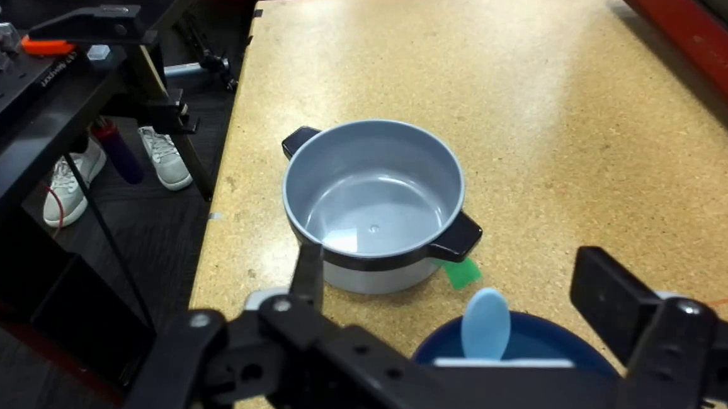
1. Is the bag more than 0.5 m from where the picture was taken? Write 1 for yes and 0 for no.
This photo doesn't show any bag.
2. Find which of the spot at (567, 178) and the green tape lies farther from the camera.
the spot at (567, 178)
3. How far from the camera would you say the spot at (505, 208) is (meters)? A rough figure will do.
0.37 m
